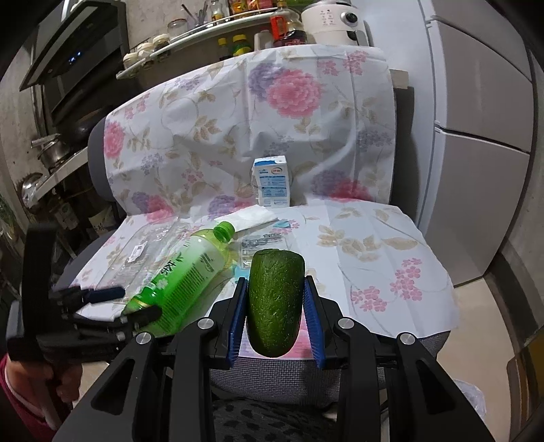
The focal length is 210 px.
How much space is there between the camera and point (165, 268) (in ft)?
0.729

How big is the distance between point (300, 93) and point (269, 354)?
1.395 ft

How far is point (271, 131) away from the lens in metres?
0.387

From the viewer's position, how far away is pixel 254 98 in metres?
0.363

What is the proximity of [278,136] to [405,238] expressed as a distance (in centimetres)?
30.2

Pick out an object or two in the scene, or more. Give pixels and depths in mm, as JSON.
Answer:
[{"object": "carton", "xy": [272, 181], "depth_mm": 419}, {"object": "floral cloth", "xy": [370, 245], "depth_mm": 295}, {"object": "green peel", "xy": [274, 299], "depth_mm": 102}, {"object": "green bottle", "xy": [183, 272], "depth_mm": 226}]

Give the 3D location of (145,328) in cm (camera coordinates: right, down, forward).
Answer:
(-12.7, 9.5, 16.1)

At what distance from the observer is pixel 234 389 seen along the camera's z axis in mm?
175

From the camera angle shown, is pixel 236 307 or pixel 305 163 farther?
pixel 305 163

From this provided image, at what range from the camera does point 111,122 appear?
40.5 centimetres

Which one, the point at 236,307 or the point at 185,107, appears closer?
the point at 236,307

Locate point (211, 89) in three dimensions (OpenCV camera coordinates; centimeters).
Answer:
(-13.2, -30.0, 35.7)

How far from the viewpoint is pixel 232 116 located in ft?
1.241

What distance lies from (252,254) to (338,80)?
0.370m

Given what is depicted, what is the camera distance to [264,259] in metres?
0.114

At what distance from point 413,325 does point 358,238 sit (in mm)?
171

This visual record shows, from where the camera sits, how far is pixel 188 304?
0.224 metres

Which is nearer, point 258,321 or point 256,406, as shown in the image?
point 258,321
